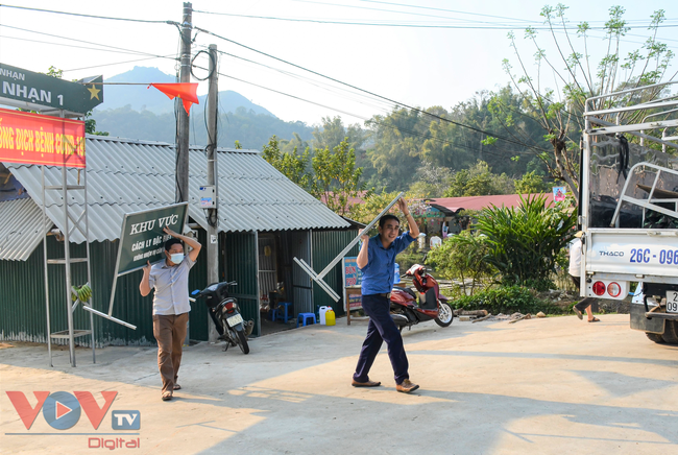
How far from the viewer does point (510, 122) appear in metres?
18.2

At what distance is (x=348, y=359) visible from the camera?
7219 millimetres

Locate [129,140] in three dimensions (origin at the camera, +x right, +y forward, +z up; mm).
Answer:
(-4342, 11016, 1808)

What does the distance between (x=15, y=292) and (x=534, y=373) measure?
8710 mm

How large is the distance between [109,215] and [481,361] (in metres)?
6.19

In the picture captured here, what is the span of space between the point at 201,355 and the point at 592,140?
6235mm

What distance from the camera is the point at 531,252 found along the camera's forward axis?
40.1ft

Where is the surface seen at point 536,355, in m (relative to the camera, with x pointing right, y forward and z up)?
(2.47, 6.62, -1.59)

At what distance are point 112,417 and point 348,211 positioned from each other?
50.3 ft

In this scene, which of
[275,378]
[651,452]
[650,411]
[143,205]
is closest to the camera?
[651,452]

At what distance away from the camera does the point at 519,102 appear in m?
54.7

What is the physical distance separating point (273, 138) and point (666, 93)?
18612 millimetres

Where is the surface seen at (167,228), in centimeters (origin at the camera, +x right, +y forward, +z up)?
(-211, 652, -1)

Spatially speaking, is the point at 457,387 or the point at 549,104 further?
the point at 549,104

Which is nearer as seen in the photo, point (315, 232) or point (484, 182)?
point (315, 232)

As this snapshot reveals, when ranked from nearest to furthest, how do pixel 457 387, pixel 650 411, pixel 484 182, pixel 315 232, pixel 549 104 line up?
pixel 650 411
pixel 457 387
pixel 315 232
pixel 549 104
pixel 484 182

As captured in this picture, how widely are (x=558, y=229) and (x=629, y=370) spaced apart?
7.09 m

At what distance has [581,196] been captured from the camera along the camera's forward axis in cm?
648

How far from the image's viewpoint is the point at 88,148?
1014 centimetres

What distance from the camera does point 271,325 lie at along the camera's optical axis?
37.3 feet

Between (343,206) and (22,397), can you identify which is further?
(343,206)

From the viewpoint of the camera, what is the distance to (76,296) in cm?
710

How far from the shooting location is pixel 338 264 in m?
11.8
